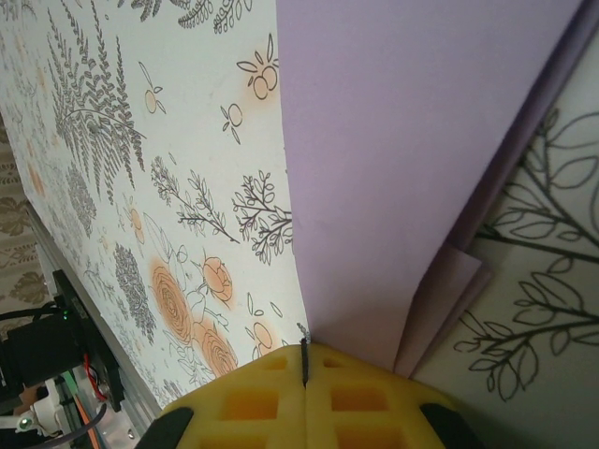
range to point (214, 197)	0.111 m.
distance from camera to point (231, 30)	0.084 m.
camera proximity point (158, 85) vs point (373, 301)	Point (373, 301).
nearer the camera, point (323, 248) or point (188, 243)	Point (323, 248).
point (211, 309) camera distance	0.135 m.
